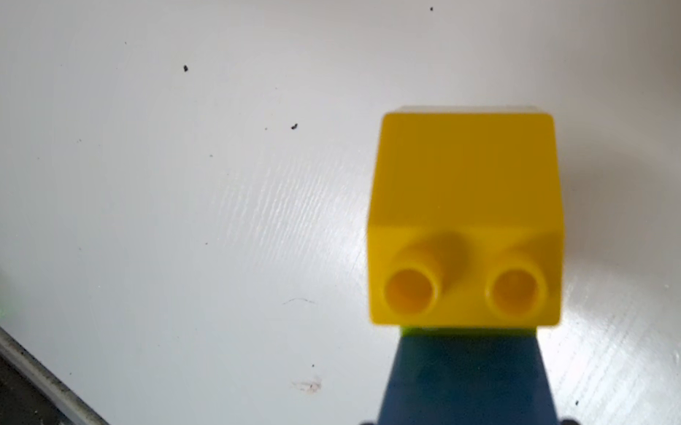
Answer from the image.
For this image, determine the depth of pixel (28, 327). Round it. approx. 37 centimeters
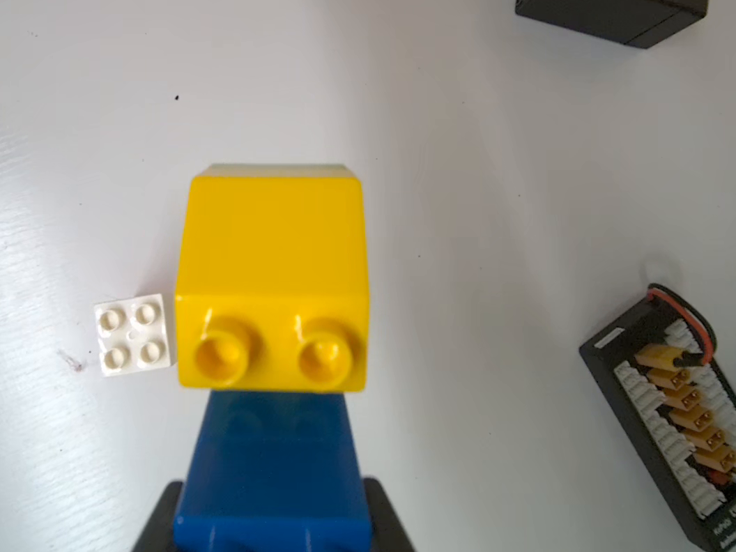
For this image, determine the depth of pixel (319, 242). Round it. approx. 9 centimeters
